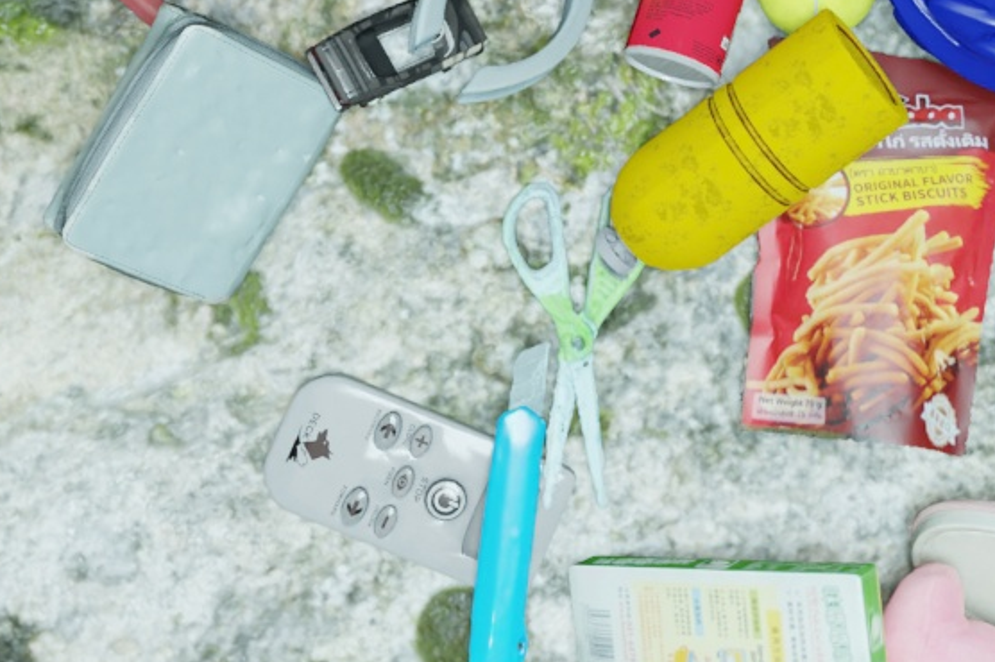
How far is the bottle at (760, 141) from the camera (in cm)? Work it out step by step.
Opposite edges: (621, 244), (873, 56)
Physical size parallel to the image plane ≈ 15.7 cm
Apparent size = √((873 - 621)² + (244 - 56)²) = 314 px
Focal length ≈ 1640 px
Depth = focal length × physical size / apparent size = 1640 × 15.7 / 314 = 82.0 cm
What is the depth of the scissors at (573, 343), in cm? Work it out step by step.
Opposite edges: (552, 186), (605, 507)
Physical size parallel to the image plane ≈ 16.9 cm
Apparent size = √((605 - 552)² + (507 - 186)²) = 325 px
Depth = focal length × physical size / apparent size = 1640 × 16.9 / 325 = 85.3 cm
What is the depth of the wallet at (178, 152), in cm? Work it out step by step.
Opposite edges: (258, 41), (128, 276)
Physical size parallel to the image plane ≈ 13.2 cm
Apparent size = √((258 - 128)² + (276 - 41)²) = 269 px
Depth = focal length × physical size / apparent size = 1640 × 13.2 / 269 = 80.5 cm
